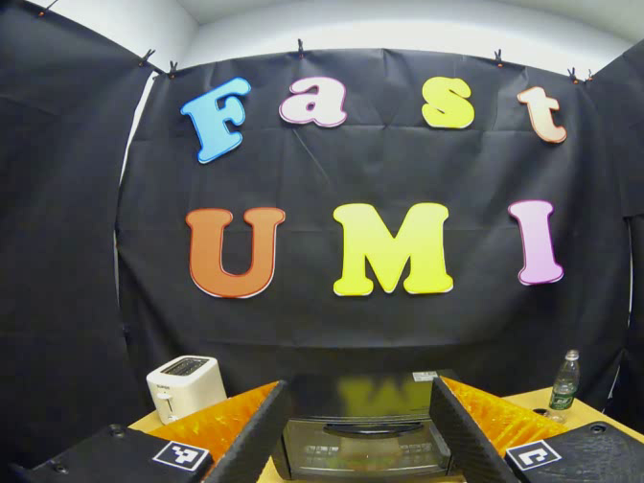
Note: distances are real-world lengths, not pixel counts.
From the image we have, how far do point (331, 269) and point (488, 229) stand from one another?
47.2 cm

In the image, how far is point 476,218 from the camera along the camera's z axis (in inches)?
31.87

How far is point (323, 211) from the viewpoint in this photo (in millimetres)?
860

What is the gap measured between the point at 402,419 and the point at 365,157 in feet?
2.565

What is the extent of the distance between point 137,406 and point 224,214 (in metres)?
0.790

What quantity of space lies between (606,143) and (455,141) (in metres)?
0.607

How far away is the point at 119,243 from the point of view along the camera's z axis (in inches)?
33.29

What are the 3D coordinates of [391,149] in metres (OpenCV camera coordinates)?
(0.206, -0.325, 0.885)

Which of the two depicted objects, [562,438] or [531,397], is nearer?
[562,438]

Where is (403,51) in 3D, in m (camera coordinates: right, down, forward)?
(0.283, -0.843, 0.939)

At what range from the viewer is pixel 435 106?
0.896 meters

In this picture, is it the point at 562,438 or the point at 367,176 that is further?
the point at 367,176

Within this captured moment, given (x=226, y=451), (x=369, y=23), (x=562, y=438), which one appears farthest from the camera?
(x=369, y=23)

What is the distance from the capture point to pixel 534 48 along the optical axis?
3.077ft

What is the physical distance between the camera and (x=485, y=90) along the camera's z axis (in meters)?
0.892

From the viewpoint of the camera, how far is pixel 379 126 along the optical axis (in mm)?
898

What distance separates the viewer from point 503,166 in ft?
2.672

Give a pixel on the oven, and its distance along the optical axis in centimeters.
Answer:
[364,437], 32.4 centimeters
